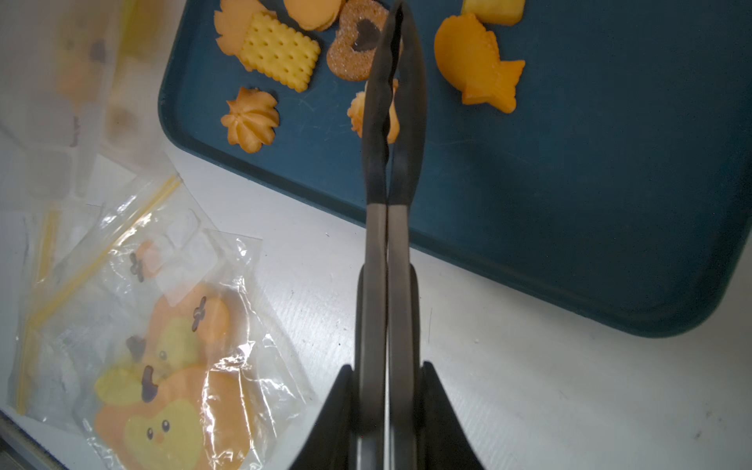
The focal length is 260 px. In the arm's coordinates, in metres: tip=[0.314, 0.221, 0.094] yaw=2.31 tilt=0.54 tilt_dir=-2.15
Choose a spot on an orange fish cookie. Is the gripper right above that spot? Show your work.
Orange fish cookie: pixel (466, 47)
Spot straight below the gripper: (383, 380)
Offset right in the picture: about 0.040 m
Offset up in the picture: about 0.156 m
Picture right, in the arm's axes = (cos(yaw), sin(yaw)) = (cos(2.31), sin(2.31)) = (-0.674, 0.739)
Picture up, in the arm's axes = (-sin(yaw), cos(yaw)) = (-0.739, -0.674)
Move = offset right * picture right + offset up * picture up = 0.040 * (-0.674, 0.739) + 0.156 * (-0.739, -0.674) = (-0.142, -0.076) m
Target = tip + move = (0.314, 0.221) + (-0.142, -0.076) = (0.172, 0.145) m
Distance to move = sqrt((-0.142)^2 + (-0.076)^2) = 0.161 m
Lined up (within 0.02 m)? 0.161 >= 0.02, so no
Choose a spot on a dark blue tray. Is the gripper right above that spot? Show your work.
Dark blue tray: pixel (586, 198)
Spot straight below the gripper: (383, 380)
Offset right in the picture: about 0.112 m
Offset up in the picture: about 0.074 m
Picture right, in the arm's axes = (cos(yaw), sin(yaw)) = (cos(2.31), sin(2.31)) = (-0.674, 0.739)
Picture up, in the arm's axes = (-sin(yaw), cos(yaw)) = (-0.739, -0.674)
Move = offset right * picture right + offset up * picture up = 0.112 * (-0.674, 0.739) + 0.074 * (-0.739, -0.674) = (-0.130, 0.033) m
Target = tip + move = (0.314, 0.221) + (-0.130, 0.033) = (0.184, 0.254) m
Distance to move = sqrt((-0.130)^2 + 0.033^2) = 0.134 m
Lined up (within 0.02 m)? 0.134 >= 0.02, so no
